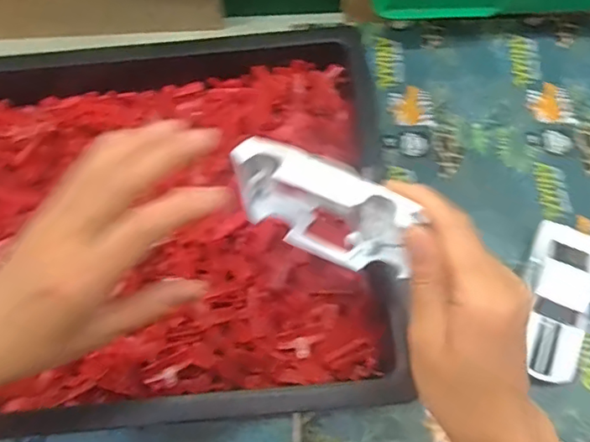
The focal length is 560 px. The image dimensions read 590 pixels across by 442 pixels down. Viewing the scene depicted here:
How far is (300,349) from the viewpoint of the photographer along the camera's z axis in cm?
43.6

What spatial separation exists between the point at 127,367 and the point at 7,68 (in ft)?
0.985

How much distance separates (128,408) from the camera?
0.391m

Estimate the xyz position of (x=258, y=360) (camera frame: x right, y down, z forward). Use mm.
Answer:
(-28, 103, 436)

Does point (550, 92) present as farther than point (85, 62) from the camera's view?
Yes

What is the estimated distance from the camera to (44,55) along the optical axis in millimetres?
507

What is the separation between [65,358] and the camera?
30.7cm

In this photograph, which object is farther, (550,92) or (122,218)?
(550,92)

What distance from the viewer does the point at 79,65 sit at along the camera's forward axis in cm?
51.5

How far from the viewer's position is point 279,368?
432 millimetres

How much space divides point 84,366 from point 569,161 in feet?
1.557

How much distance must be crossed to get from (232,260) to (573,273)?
286 millimetres

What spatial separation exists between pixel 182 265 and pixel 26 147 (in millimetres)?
192

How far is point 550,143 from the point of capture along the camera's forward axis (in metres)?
0.556

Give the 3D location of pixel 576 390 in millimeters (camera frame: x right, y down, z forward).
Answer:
(231, 137, 481)

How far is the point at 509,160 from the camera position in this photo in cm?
55.0

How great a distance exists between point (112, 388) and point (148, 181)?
0.701 ft

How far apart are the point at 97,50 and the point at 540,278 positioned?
1.453ft

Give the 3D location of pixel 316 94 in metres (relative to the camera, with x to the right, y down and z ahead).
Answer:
(0.019, -0.115, 0.499)

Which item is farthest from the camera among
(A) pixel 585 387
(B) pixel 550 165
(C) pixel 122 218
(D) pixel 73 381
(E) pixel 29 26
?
(E) pixel 29 26

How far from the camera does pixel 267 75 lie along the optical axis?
1.654 ft

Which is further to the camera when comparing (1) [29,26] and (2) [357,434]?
(1) [29,26]

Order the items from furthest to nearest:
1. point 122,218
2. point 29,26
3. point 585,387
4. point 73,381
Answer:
1. point 29,26
2. point 585,387
3. point 73,381
4. point 122,218
